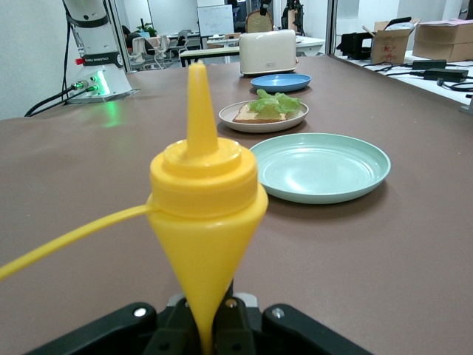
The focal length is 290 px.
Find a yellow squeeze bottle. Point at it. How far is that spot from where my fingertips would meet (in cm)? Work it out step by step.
Where the fingertips would meet: at (219, 282), depth ≈ 16.4 cm
Yellow squeeze bottle: at (209, 199), depth ≈ 8.9 cm
Forward = object depth - fingertip depth = 8.9 - 16.4 = -7.5 cm
Right of the fingertips ≈ 0.2 cm
Down from the fingertips ≈ -5.3 cm
Total distance = sqrt(forward^2 + right^2 + down^2) = sqrt((-7.5)^2 + 0.2^2 + (-5.3)^2) = 9.2 cm
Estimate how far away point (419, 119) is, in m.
0.58
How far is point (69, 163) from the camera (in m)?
0.52
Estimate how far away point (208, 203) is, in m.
0.09
